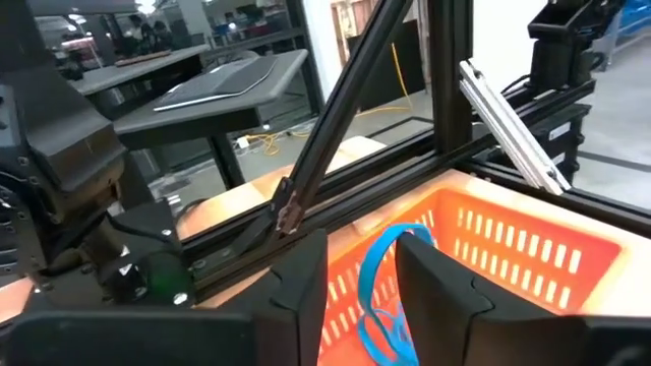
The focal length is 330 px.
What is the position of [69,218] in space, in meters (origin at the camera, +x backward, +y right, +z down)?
(-0.190, -0.151, 0.018)

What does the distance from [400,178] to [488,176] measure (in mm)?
93

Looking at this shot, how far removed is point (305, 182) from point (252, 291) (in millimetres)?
216

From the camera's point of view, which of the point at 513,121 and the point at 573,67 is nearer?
the point at 513,121

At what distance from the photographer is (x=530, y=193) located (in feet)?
1.013

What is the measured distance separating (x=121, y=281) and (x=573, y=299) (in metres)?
0.295

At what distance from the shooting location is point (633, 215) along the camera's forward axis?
0.812ft

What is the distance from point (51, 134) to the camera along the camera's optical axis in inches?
6.87

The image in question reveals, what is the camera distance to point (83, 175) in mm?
185

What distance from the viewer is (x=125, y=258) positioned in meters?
0.227

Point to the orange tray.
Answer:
[529,244]

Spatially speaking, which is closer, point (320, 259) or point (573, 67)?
point (320, 259)

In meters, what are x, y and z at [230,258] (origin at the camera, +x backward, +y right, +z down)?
(-0.286, -0.085, 0.062)

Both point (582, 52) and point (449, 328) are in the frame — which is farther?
point (582, 52)

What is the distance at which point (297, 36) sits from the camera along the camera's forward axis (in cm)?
256.8

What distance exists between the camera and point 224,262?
0.284m

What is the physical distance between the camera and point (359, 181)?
1.242 ft

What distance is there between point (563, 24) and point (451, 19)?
235 millimetres
